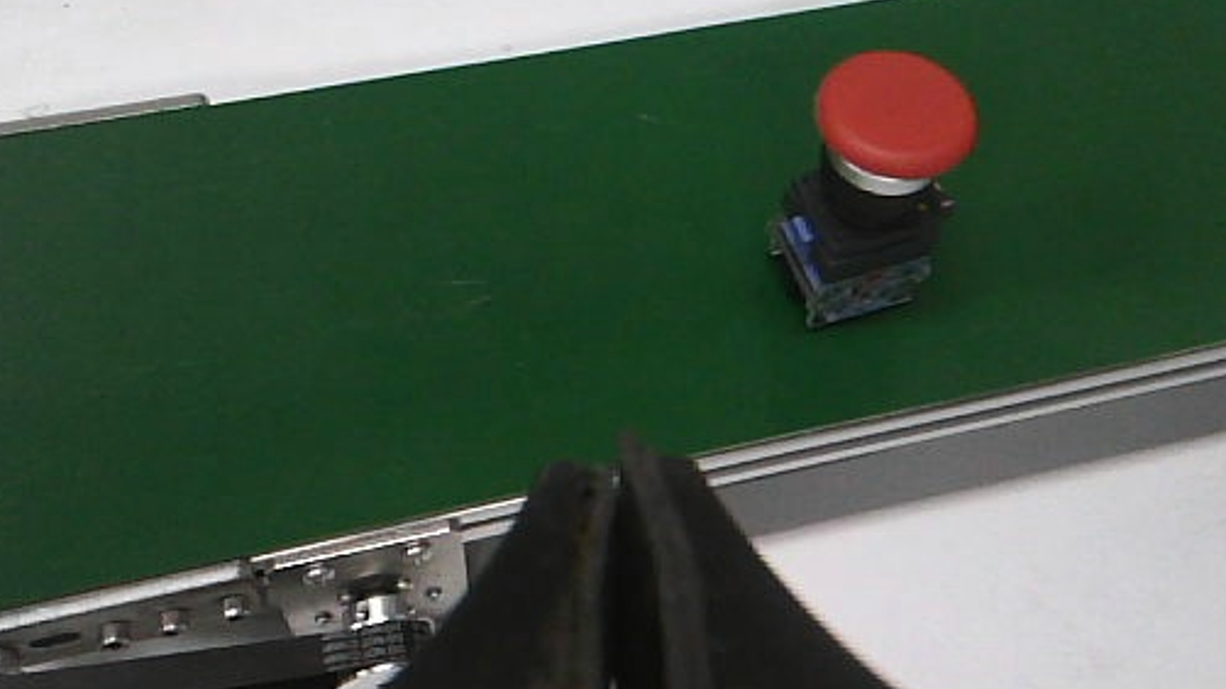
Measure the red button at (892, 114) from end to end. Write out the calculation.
Real size ≈ 3.6 cm
Edge pixels: (816, 114), (975, 114)
Size in the image = 975 - 816 = 159 px
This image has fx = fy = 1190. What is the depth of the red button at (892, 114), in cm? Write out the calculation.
Distance from the camera = focal length · real size / size in the image = 1190 · 3.6 / 159 = 26.9 cm
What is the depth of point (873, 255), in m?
0.308
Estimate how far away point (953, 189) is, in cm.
36.4
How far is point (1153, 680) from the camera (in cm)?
35.4
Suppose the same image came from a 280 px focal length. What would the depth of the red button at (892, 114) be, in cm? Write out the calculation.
Distance from the camera = focal length · real size / size in the image = 280 · 3.6 / 159 = 6.3 cm
